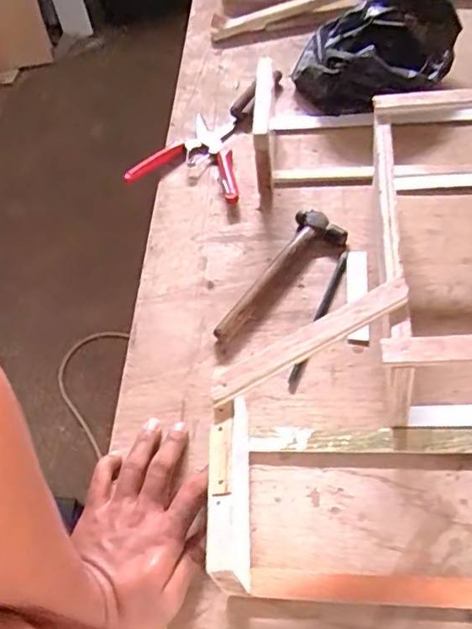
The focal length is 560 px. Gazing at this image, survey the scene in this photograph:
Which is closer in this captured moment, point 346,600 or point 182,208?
point 346,600

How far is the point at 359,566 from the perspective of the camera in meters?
0.432

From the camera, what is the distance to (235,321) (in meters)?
0.555

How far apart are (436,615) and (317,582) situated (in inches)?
3.43

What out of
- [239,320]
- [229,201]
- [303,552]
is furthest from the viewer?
[229,201]

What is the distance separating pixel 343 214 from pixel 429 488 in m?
0.311

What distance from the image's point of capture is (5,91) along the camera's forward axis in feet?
6.885

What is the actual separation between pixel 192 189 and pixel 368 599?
471 millimetres

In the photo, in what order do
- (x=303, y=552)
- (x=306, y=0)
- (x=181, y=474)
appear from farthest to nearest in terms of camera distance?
(x=306, y=0) > (x=181, y=474) > (x=303, y=552)

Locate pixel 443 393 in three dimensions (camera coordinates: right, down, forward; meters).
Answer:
(0.184, 0.070, 0.501)

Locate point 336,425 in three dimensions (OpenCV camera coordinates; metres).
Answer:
(0.088, 0.098, 0.495)

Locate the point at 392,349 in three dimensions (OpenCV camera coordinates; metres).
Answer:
(0.114, 0.025, 0.411)

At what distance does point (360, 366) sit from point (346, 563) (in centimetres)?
17.2

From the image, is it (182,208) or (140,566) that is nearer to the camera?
(140,566)

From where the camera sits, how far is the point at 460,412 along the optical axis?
1.592 ft

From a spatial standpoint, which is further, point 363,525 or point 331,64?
point 331,64

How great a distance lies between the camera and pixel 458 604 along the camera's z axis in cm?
40.4

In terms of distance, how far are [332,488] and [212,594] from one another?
0.125m

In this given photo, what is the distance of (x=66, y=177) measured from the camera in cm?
212.5

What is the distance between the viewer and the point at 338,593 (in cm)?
42.0

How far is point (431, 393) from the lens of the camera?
0.504 metres

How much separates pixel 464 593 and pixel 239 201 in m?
0.450

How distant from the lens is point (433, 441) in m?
0.469
